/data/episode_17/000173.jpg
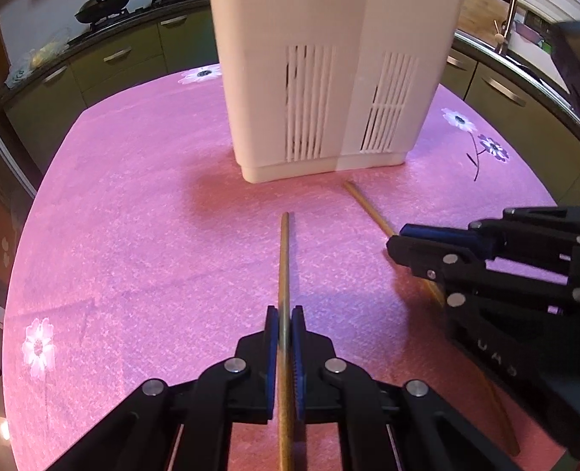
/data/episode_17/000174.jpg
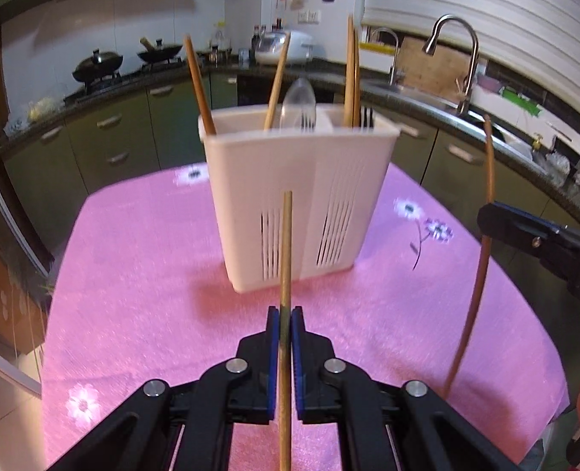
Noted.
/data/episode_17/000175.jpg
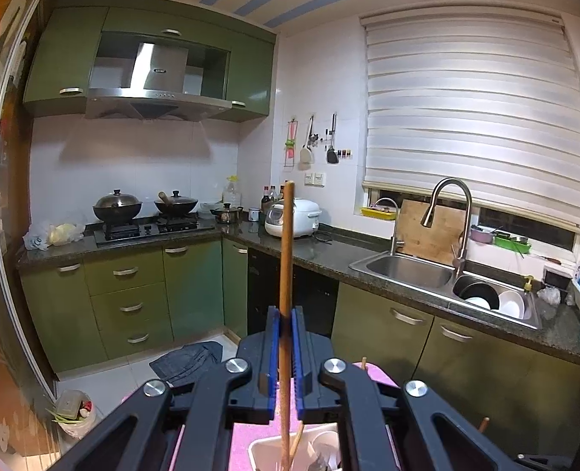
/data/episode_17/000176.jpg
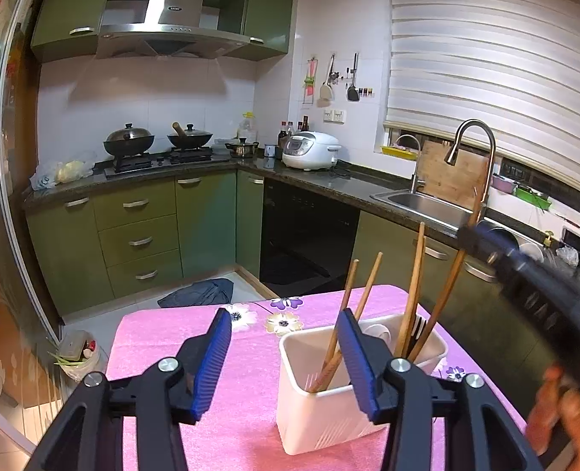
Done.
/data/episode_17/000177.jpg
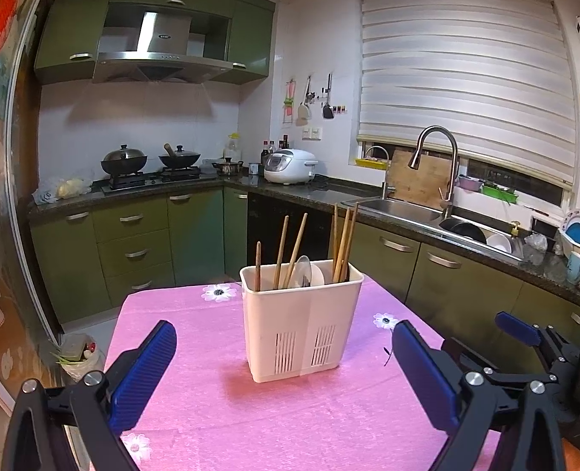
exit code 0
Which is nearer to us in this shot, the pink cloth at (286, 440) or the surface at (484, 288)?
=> The pink cloth at (286, 440)
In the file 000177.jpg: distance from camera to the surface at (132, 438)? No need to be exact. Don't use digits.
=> Twenty centimetres
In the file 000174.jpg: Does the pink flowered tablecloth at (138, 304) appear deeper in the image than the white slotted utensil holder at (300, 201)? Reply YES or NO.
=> YES
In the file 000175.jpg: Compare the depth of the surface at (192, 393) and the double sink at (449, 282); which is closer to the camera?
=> The surface at (192, 393)
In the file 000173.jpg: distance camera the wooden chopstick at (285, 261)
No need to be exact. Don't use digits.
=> Fourteen centimetres
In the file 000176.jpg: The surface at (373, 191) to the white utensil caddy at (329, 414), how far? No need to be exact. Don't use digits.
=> One hundred six centimetres
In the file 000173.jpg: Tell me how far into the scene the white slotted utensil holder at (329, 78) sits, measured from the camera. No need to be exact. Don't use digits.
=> Twelve centimetres
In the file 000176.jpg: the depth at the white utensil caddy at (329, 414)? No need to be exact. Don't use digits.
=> Seventeen centimetres
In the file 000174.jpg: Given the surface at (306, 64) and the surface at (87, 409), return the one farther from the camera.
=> The surface at (306, 64)
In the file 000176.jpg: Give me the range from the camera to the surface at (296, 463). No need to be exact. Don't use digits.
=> Twenty-one centimetres
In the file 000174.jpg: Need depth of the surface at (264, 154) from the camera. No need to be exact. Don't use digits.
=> Fifteen centimetres
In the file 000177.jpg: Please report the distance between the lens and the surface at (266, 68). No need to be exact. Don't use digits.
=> One hundred eighty-two centimetres
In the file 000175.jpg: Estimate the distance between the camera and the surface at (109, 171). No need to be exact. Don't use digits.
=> One hundred forty-eight centimetres
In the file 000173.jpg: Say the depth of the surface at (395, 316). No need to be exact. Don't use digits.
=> Thirteen centimetres
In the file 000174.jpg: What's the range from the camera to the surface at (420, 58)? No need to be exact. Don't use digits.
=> Ninety-six centimetres
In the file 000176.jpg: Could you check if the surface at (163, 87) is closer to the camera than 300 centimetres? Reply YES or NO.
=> YES
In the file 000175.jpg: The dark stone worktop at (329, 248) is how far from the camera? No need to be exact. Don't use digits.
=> One hundred thirty-five centimetres
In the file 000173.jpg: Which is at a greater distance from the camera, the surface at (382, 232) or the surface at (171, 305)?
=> The surface at (382, 232)
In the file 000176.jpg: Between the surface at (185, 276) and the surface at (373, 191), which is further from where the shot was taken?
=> The surface at (185, 276)
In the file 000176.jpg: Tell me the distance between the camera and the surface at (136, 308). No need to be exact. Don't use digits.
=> One hundred thirty-six centimetres
